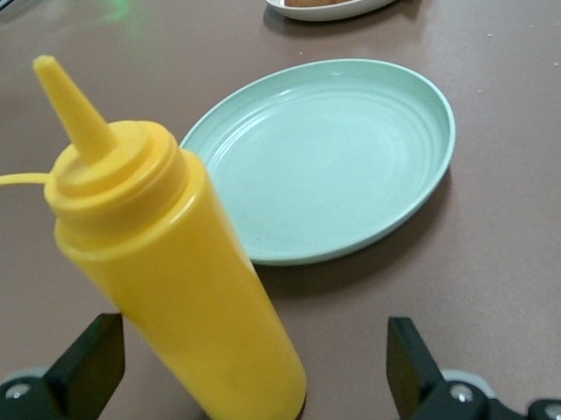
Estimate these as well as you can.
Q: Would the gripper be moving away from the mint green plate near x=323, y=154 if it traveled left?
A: yep
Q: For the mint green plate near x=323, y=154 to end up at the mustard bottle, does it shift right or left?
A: left
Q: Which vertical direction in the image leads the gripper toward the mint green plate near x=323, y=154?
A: up
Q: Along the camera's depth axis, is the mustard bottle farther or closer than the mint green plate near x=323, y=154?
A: closer
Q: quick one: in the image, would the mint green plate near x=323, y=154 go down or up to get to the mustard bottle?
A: down
